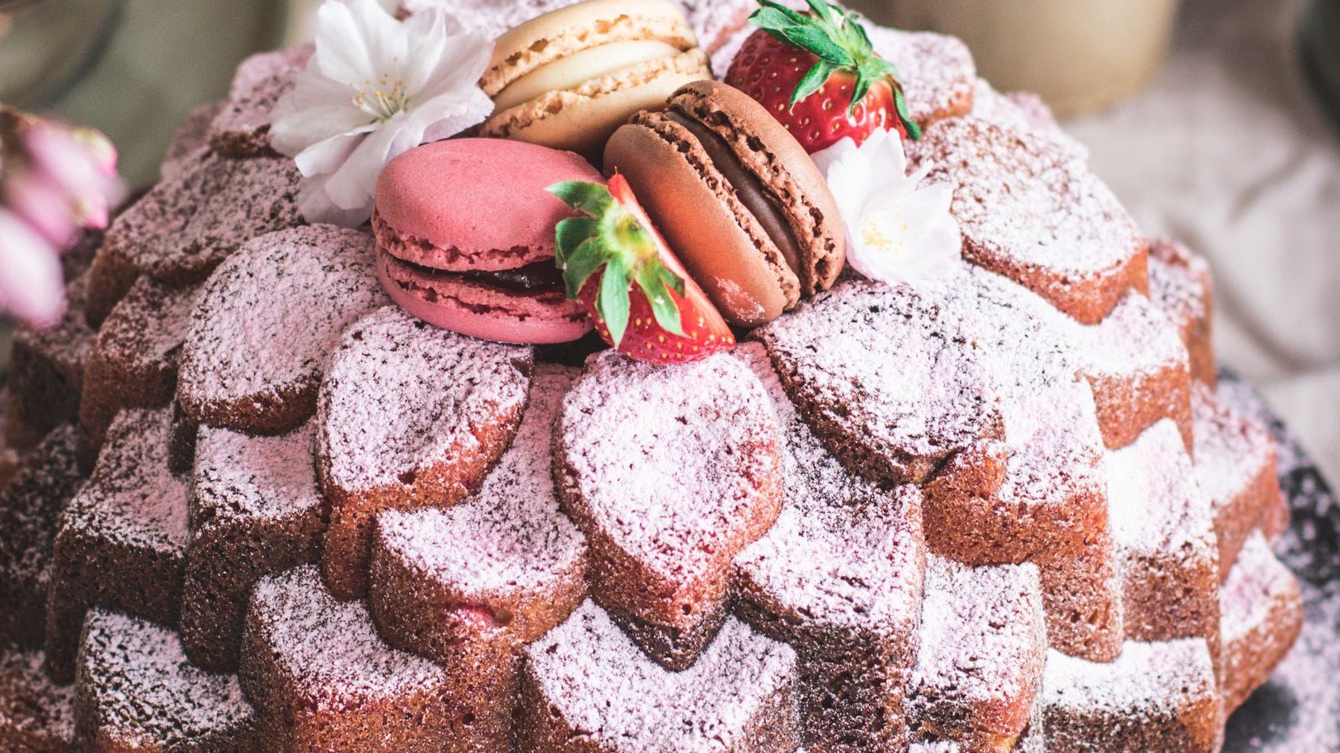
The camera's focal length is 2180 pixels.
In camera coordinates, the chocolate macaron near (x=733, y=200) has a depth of 37.2 cm.
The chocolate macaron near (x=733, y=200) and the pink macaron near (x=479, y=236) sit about 4.4 cm from each other.
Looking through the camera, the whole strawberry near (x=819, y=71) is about 38.9 cm away.
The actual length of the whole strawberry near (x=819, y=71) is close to 3.7 cm.
